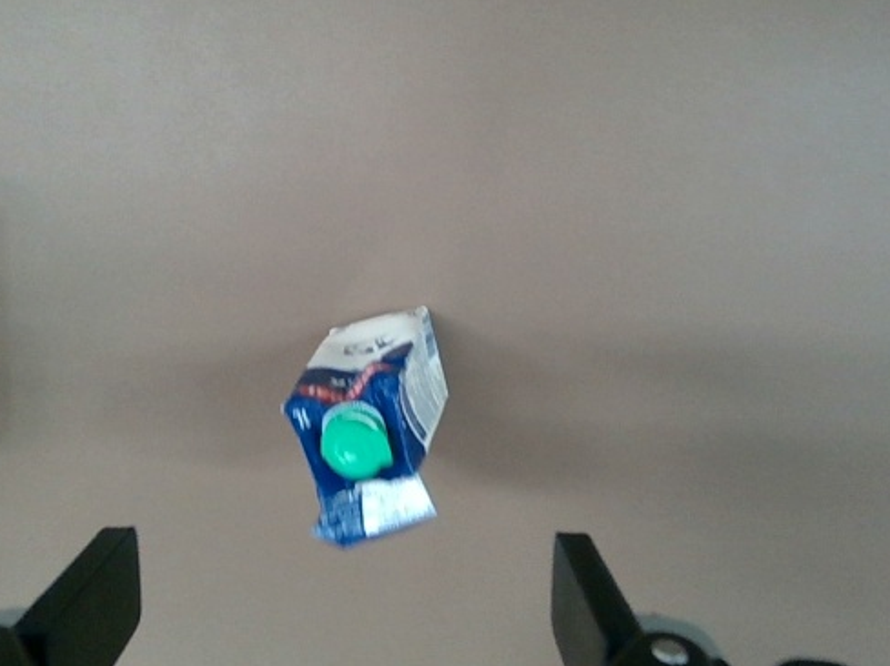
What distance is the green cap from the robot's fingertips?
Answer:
around 0.169 metres
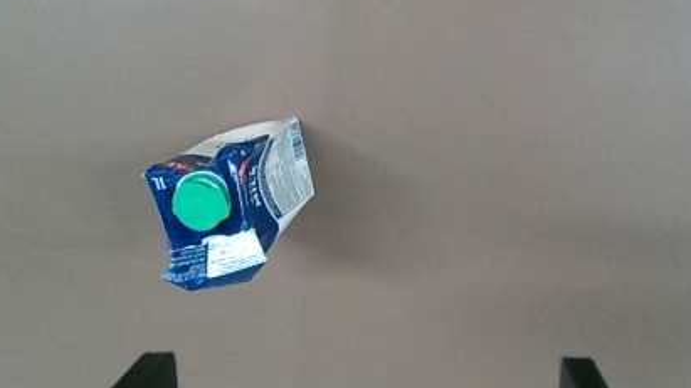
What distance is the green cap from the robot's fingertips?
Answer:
around 0.243 metres
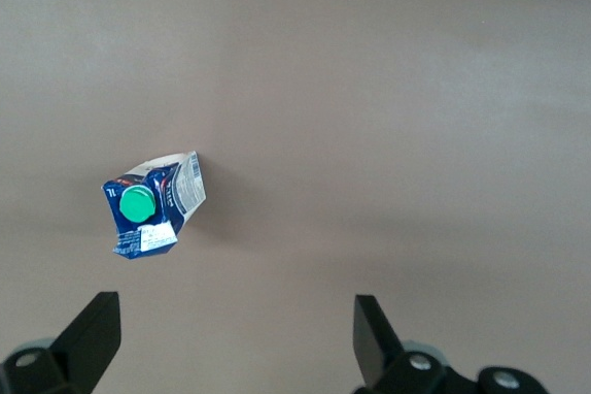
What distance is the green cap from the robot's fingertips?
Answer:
around 0.239 metres
